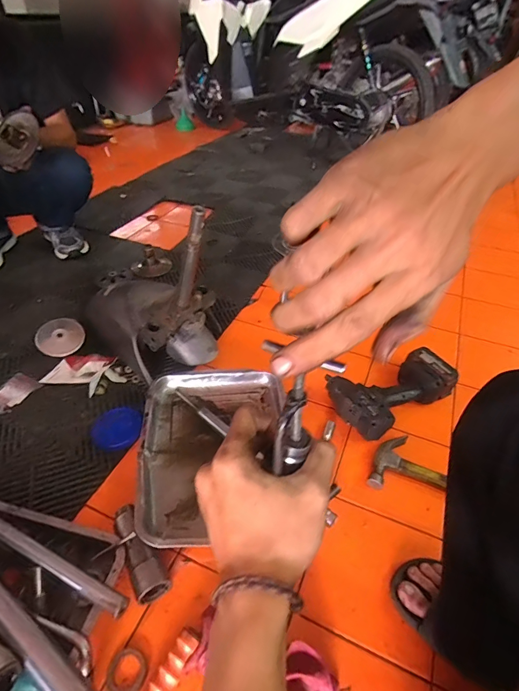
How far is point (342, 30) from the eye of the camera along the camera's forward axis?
73.70 inches

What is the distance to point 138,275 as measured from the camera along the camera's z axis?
1.28 metres

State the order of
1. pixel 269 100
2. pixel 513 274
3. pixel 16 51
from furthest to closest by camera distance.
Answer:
pixel 269 100, pixel 513 274, pixel 16 51

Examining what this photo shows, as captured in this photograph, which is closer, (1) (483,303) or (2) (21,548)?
(2) (21,548)

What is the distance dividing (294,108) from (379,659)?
2429 millimetres

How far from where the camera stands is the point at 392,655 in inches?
21.11

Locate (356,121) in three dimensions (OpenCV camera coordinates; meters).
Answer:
(0.509, -1.174, 1.988)

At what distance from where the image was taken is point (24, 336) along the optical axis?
1.03 metres

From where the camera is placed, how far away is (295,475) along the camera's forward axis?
26.6 cm

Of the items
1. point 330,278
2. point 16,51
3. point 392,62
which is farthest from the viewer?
point 392,62

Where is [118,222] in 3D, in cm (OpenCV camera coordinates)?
(-61.6, -54.1, 166.4)

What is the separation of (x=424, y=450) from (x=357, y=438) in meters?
0.14

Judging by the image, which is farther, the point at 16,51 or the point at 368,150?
the point at 16,51

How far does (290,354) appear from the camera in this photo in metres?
0.20

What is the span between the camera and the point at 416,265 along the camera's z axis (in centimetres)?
19.0

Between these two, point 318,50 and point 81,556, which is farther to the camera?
point 318,50

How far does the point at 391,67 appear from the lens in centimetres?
192.6

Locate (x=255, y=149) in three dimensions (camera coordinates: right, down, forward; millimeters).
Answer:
(-25, -1238, 2402)

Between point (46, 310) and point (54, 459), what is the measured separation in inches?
21.27

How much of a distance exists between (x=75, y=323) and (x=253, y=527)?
90.3cm

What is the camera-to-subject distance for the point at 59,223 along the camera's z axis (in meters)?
1.33

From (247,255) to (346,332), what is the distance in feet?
4.10

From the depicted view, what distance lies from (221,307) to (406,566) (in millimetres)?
779
